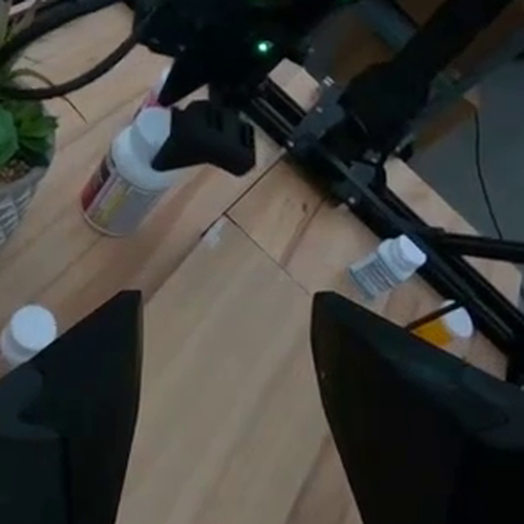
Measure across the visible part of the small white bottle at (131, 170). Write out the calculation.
Physical span ≈ 5.9 cm
Edge pixels: (110, 151), (160, 196)
Span in pixels = √((160 − 110)² + (196 − 151)²) = 67 px
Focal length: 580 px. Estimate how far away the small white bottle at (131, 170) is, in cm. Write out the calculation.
Distance = focal length × physical span ÷ span in pixels = 580 × 5.9 ÷ 67 = 51.1 cm
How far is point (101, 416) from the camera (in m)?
0.071
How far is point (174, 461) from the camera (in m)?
0.437
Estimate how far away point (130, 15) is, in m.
0.764
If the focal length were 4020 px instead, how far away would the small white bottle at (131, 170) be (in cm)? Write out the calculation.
Distance = focal length × physical span ÷ span in pixels = 4020 × 5.9 ÷ 67 = 354.0 cm
